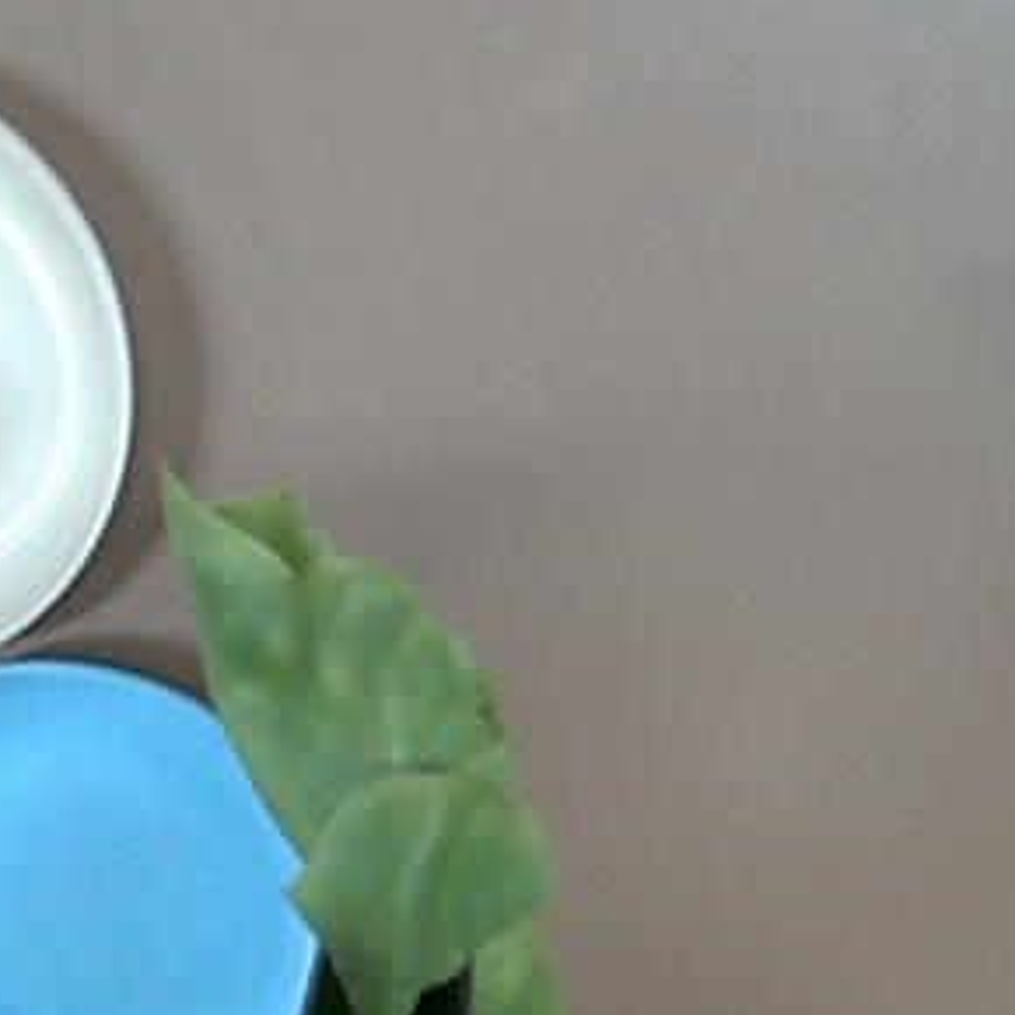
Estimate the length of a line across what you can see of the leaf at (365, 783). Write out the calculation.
Real size: about 2.6 cm
Edge pixels: (277, 820), (501, 728)
Size in pixels = sqrt((501 - 277)^2 + (820 - 728)^2) = 242 px
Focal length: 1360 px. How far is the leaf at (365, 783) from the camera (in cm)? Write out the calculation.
Distance = focal length * real size / size in pixels = 1360 * 2.6 / 242 = 14.6 cm
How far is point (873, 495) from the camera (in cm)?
40.7
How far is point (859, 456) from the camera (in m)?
0.405
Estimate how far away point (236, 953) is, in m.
0.463
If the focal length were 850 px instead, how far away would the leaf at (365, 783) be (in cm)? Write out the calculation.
Distance = focal length * real size / size in pixels = 850 * 2.6 / 242 = 9.1 cm
